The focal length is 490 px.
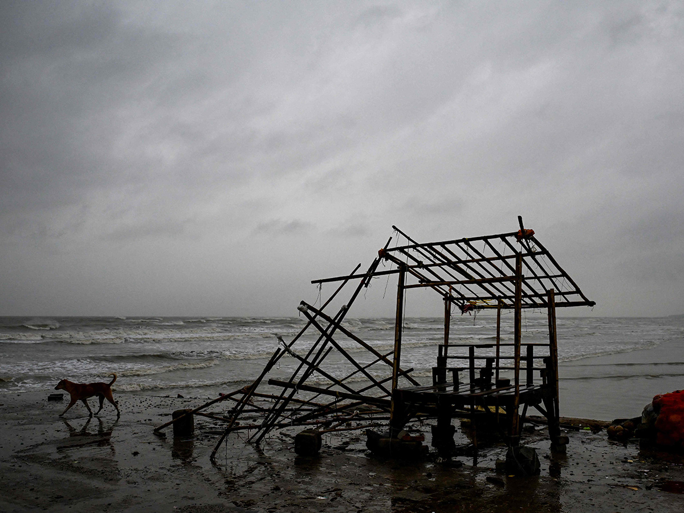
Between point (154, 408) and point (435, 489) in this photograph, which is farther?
point (154, 408)

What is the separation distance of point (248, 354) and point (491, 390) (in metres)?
26.7

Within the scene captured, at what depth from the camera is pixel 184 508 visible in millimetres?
5969

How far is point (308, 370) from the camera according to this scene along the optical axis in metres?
8.41

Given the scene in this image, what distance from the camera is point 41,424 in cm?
1128

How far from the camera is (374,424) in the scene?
10.5m

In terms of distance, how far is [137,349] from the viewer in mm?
36500

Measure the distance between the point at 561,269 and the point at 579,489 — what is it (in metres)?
3.37

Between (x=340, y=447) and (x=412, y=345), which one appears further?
(x=412, y=345)

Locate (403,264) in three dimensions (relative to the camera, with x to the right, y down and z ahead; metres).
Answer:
(1.11, 0.14, 8.75)

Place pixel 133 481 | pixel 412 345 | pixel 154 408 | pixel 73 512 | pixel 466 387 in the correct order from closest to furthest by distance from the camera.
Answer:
pixel 73 512 < pixel 133 481 < pixel 466 387 < pixel 154 408 < pixel 412 345

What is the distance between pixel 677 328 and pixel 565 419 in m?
82.4

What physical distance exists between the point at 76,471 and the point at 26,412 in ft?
21.4

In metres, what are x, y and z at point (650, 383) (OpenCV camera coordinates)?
(11.64, 4.78, 18.39)

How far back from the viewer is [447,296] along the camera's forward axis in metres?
10.6

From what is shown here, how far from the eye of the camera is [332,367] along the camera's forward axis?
23719 millimetres

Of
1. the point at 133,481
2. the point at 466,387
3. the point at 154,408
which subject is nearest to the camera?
the point at 133,481

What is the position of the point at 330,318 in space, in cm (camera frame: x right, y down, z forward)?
(-21, 110, 869)

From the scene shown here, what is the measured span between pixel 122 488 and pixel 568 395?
45.6 feet

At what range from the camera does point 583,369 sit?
23.1m

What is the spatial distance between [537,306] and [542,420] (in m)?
3.30

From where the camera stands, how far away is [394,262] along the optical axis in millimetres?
9070

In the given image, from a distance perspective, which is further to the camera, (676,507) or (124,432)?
(124,432)
